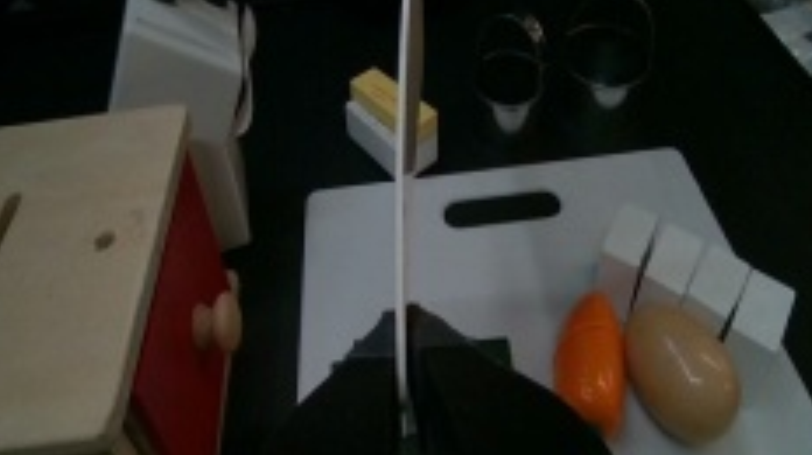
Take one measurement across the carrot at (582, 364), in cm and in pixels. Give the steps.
Real size ≈ 3.1 cm
Opposite edges: (554, 364), (624, 364)
Size in pixels = 624 − 554 = 70 px
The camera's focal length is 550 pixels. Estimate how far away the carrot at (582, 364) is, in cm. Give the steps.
Depth = focal length × real size ÷ size in pixels = 550 × 3.1 ÷ 70 = 24.4 cm
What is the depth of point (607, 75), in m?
0.39
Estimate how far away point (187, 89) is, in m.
0.30
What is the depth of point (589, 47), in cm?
40.1
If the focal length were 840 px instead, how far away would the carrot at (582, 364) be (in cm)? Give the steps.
Depth = focal length × real size ÷ size in pixels = 840 × 3.1 ÷ 70 = 37.2 cm
